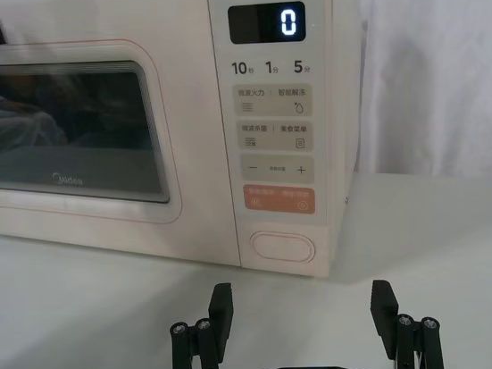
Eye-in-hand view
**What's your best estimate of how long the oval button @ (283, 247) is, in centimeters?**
5.6 cm

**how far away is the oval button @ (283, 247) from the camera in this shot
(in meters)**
0.304 m

